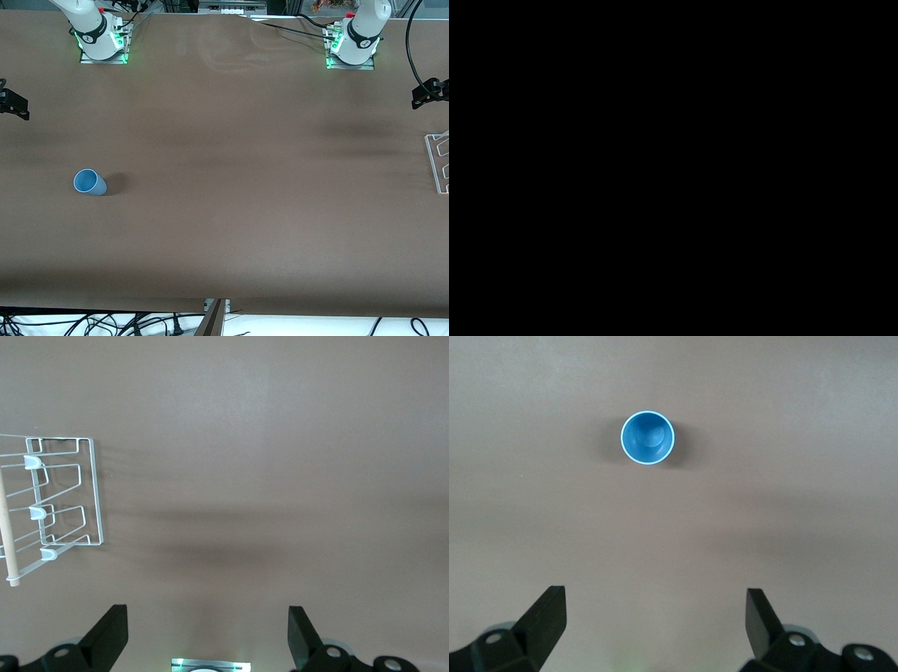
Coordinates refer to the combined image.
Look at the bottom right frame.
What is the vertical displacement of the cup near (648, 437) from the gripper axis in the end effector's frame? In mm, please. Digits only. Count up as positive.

94

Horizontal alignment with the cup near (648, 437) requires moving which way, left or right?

left

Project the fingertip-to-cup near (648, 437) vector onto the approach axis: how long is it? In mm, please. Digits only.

400

